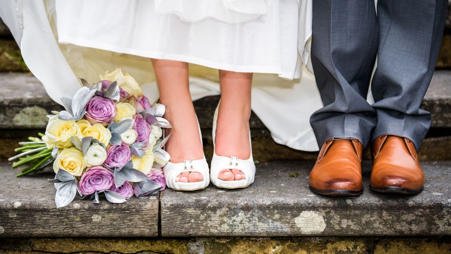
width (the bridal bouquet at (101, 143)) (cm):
24.8
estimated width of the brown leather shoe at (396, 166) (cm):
9.8
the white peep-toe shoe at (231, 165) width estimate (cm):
9.4
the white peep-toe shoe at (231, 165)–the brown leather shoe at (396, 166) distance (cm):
32.8
